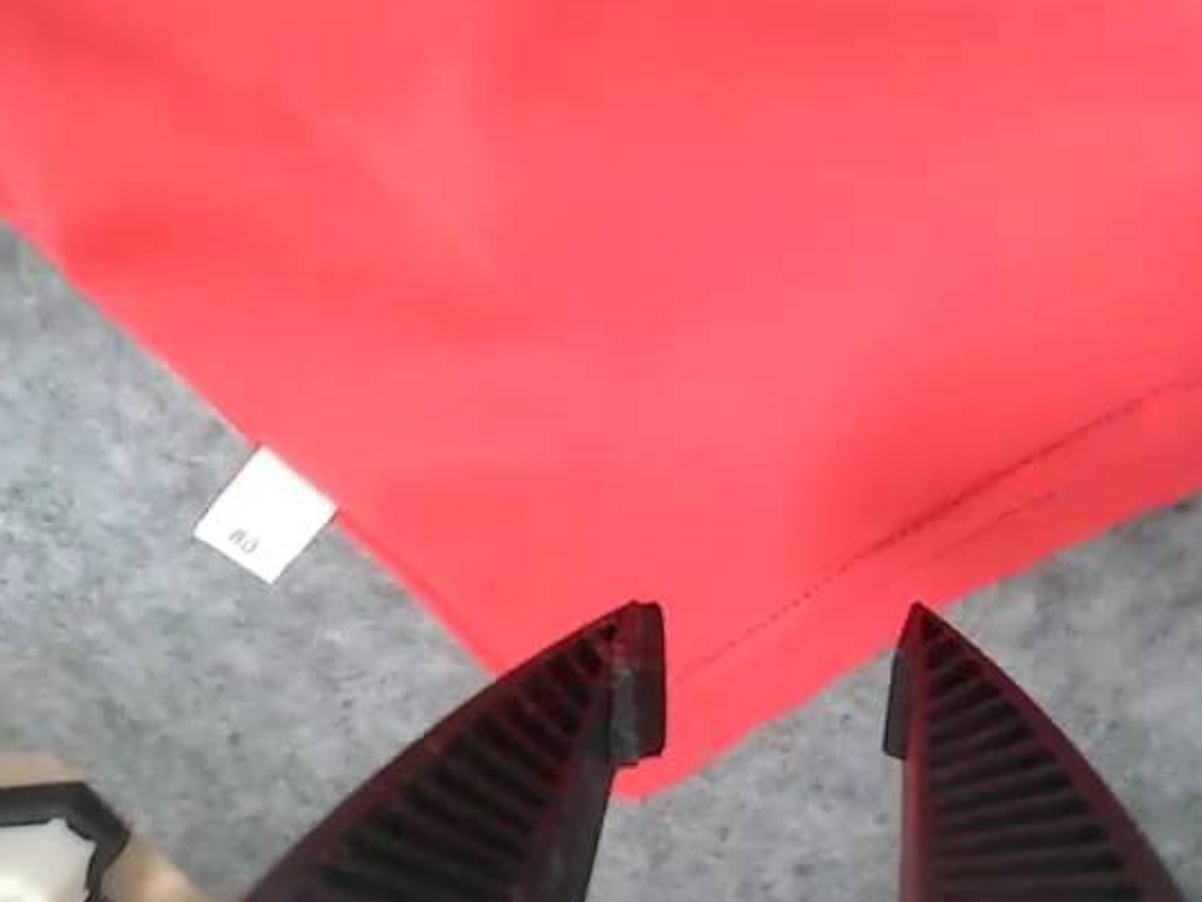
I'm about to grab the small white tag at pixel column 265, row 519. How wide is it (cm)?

1.7

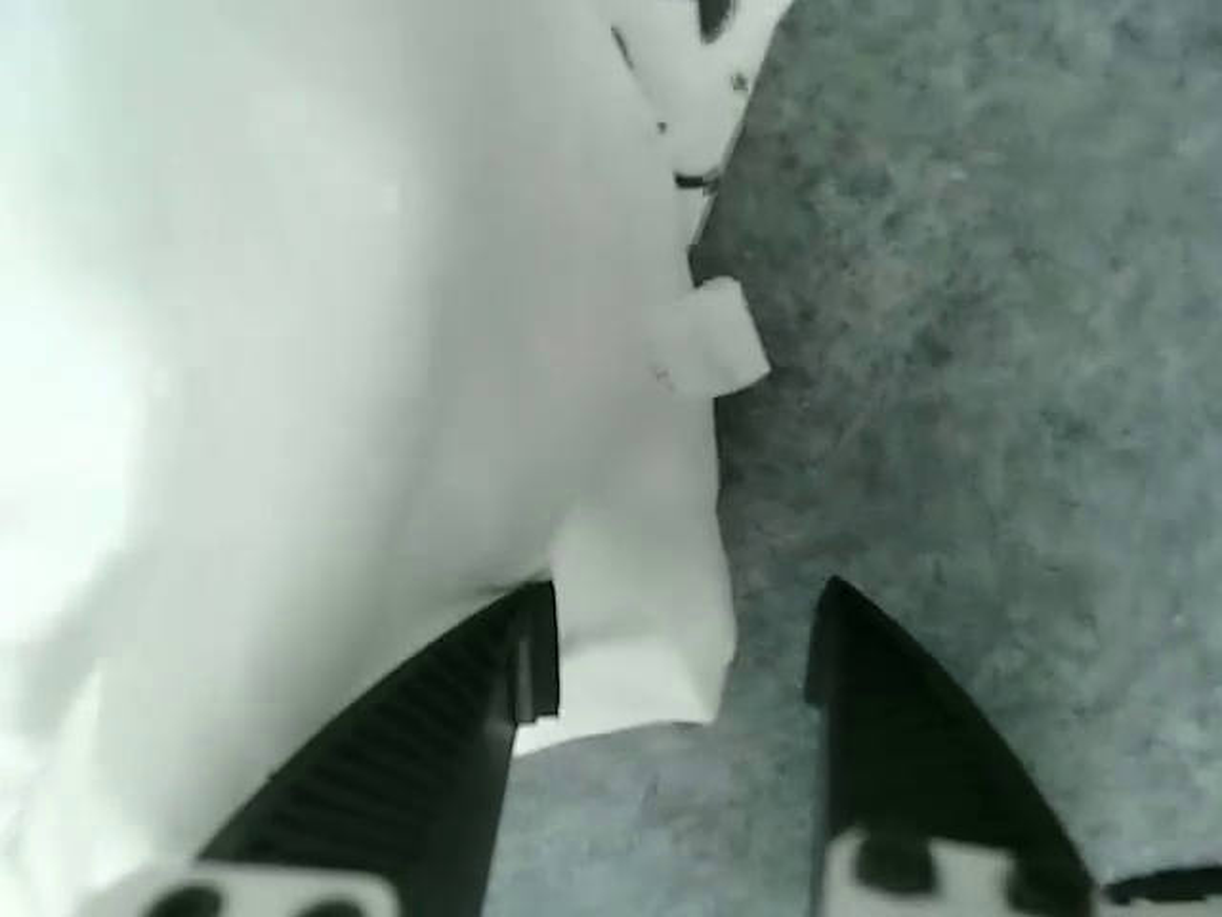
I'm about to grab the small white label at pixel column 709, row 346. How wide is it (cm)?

1.8

